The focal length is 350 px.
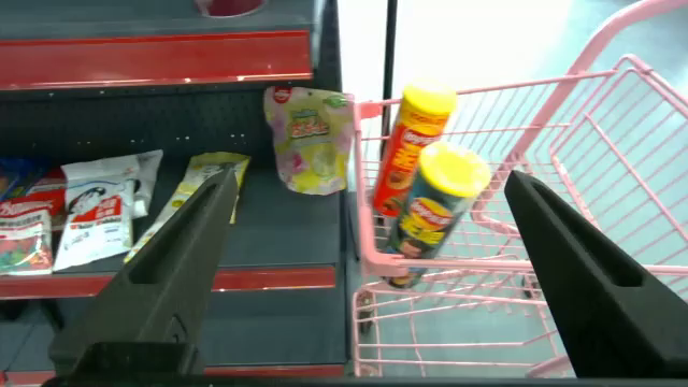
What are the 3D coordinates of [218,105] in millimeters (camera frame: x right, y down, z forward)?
(-252, -180, 708)

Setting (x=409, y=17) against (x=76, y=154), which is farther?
(x=409, y=17)

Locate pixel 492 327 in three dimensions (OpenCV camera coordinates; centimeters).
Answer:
(45.9, 40.7, 108.6)

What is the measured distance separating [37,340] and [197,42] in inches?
42.07

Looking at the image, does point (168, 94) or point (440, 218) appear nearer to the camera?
point (440, 218)

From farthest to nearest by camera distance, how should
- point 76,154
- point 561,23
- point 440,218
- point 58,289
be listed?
point 561,23, point 76,154, point 58,289, point 440,218

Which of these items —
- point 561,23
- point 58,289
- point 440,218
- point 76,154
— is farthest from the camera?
point 561,23

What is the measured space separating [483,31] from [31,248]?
261.6 centimetres

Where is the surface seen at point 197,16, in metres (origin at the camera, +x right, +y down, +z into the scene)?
(-0.132, -0.162, 0.316)

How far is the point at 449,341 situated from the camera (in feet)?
3.48

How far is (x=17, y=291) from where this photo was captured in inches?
25.02

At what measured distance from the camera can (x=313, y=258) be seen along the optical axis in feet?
2.06

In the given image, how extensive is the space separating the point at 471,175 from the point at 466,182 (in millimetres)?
11

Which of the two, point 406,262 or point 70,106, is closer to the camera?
point 406,262

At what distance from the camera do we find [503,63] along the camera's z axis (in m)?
2.13

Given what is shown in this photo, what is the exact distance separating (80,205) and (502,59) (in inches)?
89.41

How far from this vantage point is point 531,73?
2.06 meters

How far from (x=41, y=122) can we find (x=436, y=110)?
0.81 meters

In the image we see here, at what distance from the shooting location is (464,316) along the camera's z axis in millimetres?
1106

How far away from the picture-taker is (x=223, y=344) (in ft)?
3.00

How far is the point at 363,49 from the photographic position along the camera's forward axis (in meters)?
2.06

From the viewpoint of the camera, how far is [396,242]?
415 millimetres

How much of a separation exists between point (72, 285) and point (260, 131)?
44.7 centimetres
